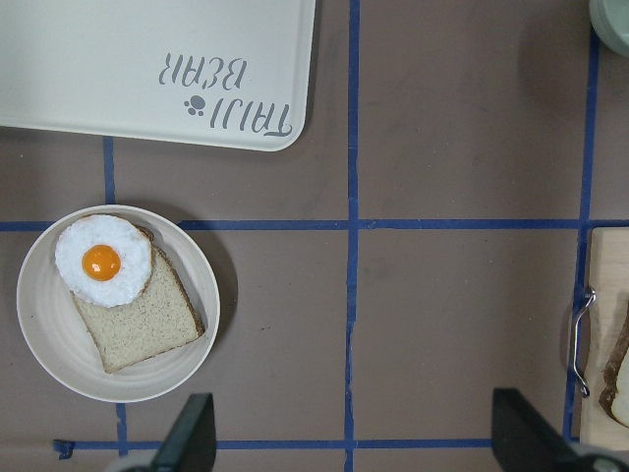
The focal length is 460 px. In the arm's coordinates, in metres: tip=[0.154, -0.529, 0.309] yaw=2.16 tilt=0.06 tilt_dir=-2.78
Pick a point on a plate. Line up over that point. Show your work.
Plate: pixel (49, 363)
Going straight down, the gripper lands at: (325, 277)
Gap right in the image ≈ -0.277 m
Gap up in the image ≈ -0.076 m
Image right, in the arm's axes = (cos(yaw), sin(yaw)) = (cos(2.16), sin(2.16)) = (-0.556, 0.831)
Image up, in the arm's axes = (-sin(yaw), cos(yaw)) = (-0.831, -0.556)
Move = gap right × image right + gap up × image up = -0.277 × (-0.556, 0.831) + (-0.076) × (-0.831, -0.556) = (0.217, -0.188) m
Goal = tip + move = (0.154, -0.529) + (0.217, -0.188) = (0.371, -0.717) m
Length of the move = √(0.217² + (-0.188)²) = 0.287 m
Lined up to begin with (within 0.02 m)? 0.287 ≥ 0.02, so no
